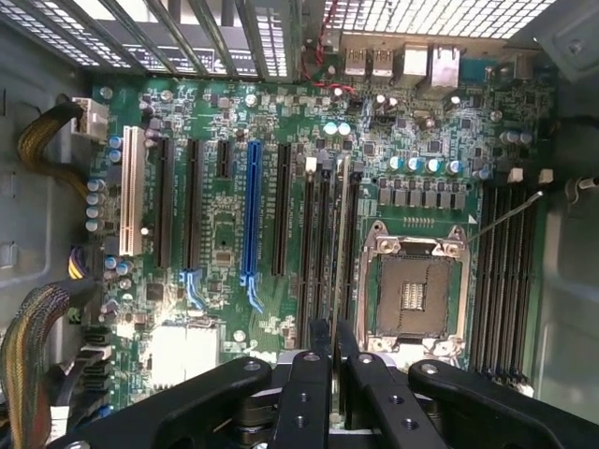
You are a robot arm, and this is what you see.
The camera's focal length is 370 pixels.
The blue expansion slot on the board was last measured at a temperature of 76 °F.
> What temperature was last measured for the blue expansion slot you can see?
76 °F.
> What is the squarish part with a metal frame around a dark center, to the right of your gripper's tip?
It is the processor socket, with its metal frame around it.
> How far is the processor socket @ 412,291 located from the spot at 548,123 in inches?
5.9 in
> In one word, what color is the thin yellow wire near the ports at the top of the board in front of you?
Red.
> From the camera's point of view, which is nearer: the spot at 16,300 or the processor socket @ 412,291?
The spot at 16,300
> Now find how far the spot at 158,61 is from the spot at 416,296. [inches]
9.0 in
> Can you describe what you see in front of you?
I see the inside of an open computer case with a green circuit board full of slots, chips and connectors. Bundles of cables run along the left side, and metal grilles sit along the top. My black gripper reaches in from the bottom, toward the middle of the board.
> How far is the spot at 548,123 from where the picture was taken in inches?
10.0 in
